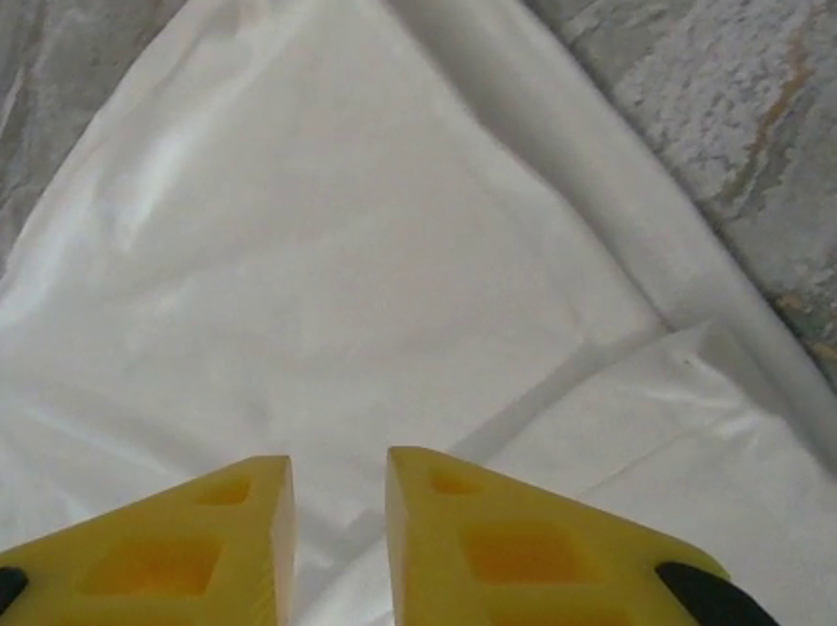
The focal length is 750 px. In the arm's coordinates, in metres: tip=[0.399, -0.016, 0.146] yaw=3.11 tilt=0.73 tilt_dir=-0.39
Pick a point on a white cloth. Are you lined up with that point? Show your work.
White cloth: pixel (292, 223)
Where the gripper would land if lowered straight down: (661, 254)
Gap right in the image ≈ -0.127 m
Gap up in the image ≈ -0.008 m, ignoring height (the point only appears above the landing spot because of the viewpoint)
Image right, in the arm's axes = (cos(yaw), sin(yaw)) = (cos(3.11), sin(3.11)) = (-1.000, 0.032)
Image up, in the arm's axes = (-sin(yaw), cos(yaw)) = (-0.032, -1.000)
Move = gap right × image right + gap up × image up = -0.127 × (-1.000, 0.032) + (-0.008) × (-0.032, -1.000) = (0.127, 0.004) m
Target = tip + move = (0.399, -0.016) + (0.127, 0.004) = (0.526, -0.012) m
Length of the move = √(0.127² + 0.004²) = 0.127 m
Lined up (within 0.02 m)? 0.127 ≥ 0.02, so no
